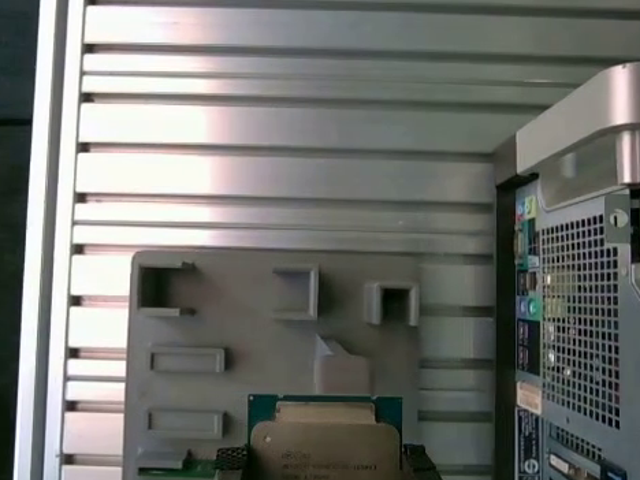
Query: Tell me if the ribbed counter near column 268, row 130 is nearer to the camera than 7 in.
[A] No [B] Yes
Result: [A] No
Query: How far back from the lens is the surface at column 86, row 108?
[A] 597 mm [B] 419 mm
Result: [B] 419 mm
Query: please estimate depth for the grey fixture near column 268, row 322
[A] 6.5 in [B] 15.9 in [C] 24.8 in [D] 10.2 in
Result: [B] 15.9 in
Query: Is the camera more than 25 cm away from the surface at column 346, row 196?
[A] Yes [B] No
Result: [A] Yes
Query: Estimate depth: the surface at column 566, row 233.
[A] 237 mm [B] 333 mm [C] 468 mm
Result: [B] 333 mm
